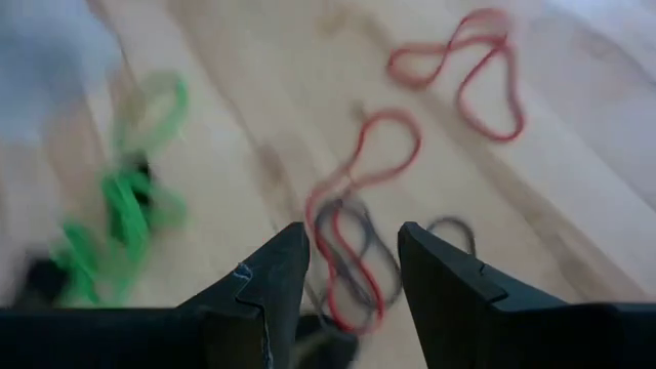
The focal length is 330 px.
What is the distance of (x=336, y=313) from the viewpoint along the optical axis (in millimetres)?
181

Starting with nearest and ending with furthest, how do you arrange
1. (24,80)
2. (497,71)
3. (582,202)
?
(582,202) → (497,71) → (24,80)

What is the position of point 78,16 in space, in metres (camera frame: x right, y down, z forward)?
(-0.171, -0.113, 0.227)

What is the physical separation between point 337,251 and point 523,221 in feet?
0.333

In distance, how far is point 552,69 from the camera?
20.0 centimetres

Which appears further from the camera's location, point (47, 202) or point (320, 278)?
point (47, 202)

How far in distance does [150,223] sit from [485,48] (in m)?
0.242

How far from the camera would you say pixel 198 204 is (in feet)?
0.721

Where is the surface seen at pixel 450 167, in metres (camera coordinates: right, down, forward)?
(0.072, -0.008, 0.194)

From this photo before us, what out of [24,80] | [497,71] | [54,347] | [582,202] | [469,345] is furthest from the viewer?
[24,80]

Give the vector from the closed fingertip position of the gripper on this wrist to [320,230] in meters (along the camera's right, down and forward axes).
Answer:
(-0.014, 0.010, 0.088)

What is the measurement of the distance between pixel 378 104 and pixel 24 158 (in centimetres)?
28.2

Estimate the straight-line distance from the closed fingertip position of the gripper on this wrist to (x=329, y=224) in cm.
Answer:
8.9

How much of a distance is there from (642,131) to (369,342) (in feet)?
0.609

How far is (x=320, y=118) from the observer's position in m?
0.222

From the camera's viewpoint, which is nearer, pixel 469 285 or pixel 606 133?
pixel 469 285

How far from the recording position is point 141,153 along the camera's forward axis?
0.794 ft

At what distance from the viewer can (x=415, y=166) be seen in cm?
19.8

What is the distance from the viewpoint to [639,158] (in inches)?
6.89

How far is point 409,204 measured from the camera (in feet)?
0.630

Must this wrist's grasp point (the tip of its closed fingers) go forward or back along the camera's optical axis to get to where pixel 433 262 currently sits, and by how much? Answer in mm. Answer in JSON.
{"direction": "back", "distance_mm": 29}

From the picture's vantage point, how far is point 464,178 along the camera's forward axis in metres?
0.190

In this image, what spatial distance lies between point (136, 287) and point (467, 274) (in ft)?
0.689

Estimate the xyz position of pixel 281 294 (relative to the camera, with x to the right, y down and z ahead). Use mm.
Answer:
(-9, 23, 68)

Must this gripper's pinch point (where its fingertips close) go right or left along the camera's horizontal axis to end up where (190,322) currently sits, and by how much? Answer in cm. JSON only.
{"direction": "left", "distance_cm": 2.5}

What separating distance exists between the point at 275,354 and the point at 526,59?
0.731 ft
